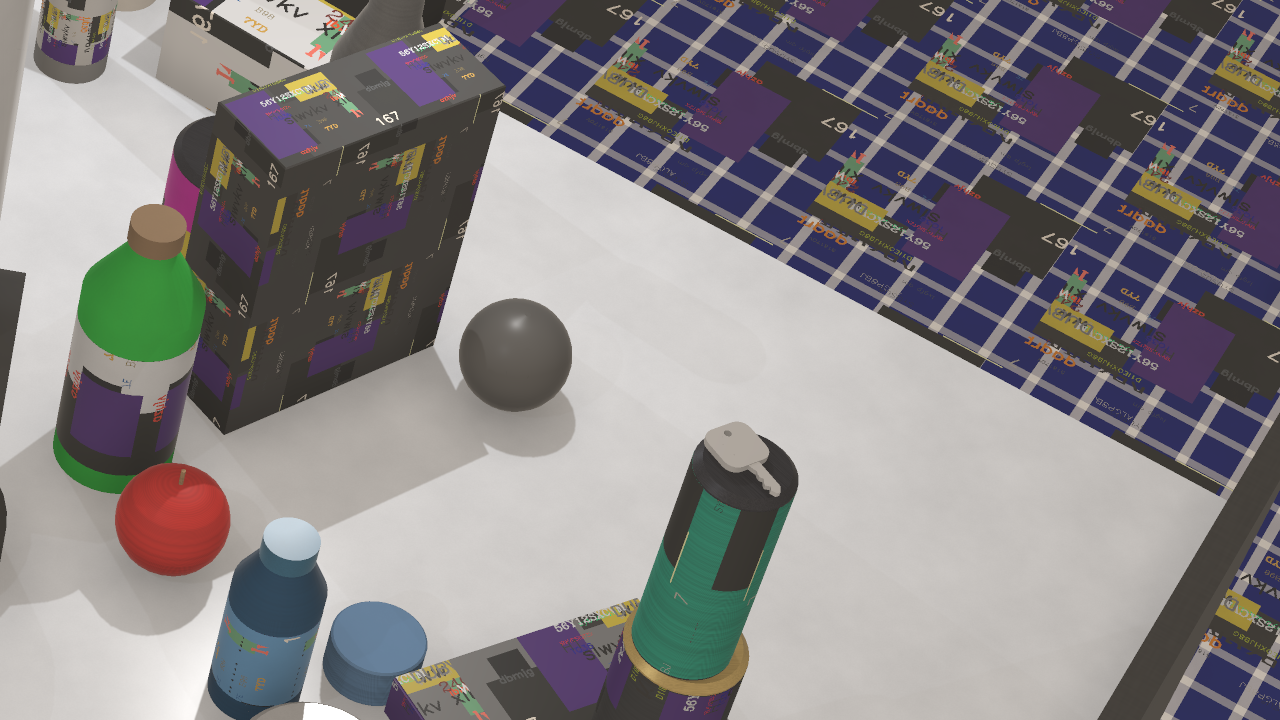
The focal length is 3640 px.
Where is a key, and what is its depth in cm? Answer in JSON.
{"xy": [741, 452], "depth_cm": 175.4}
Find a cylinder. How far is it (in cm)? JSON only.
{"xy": [372, 650], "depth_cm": 195.8}
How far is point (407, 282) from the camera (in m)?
2.11
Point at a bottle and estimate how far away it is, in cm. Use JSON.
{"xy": [269, 622], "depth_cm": 188.3}
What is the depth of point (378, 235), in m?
2.05
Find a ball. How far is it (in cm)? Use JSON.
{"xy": [515, 355], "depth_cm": 210.7}
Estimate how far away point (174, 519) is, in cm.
195.9
